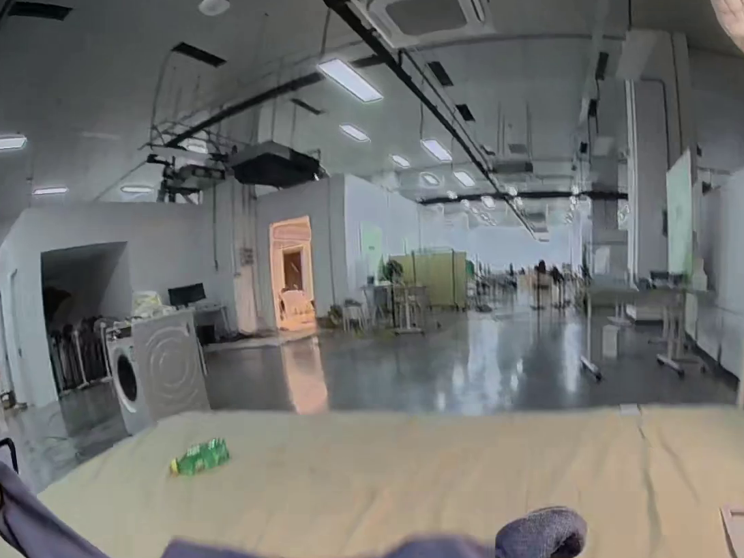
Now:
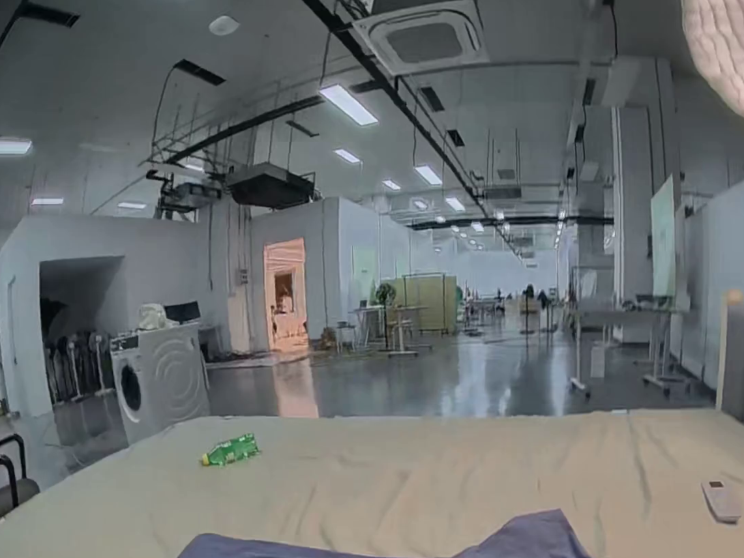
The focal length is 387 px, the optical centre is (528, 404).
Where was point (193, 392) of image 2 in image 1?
[189, 379]
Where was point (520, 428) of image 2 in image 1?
[514, 432]
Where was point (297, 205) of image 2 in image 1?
[303, 183]
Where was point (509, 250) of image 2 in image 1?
[521, 224]
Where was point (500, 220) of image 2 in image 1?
[512, 195]
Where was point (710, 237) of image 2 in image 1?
[729, 215]
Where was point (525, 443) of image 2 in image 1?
[517, 452]
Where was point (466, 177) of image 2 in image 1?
[476, 151]
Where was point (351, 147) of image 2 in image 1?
[357, 123]
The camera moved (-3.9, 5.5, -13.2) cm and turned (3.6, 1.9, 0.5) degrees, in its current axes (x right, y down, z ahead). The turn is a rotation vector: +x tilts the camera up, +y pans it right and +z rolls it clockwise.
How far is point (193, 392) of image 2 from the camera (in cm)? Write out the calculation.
In image 1: (189, 379)
Lens distortion: too large to triangulate
Estimated depth ≈ 217.7 cm
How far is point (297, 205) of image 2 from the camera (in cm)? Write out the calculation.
In image 1: (303, 183)
Lens distortion: too large to triangulate
Estimated depth ≈ 609.7 cm
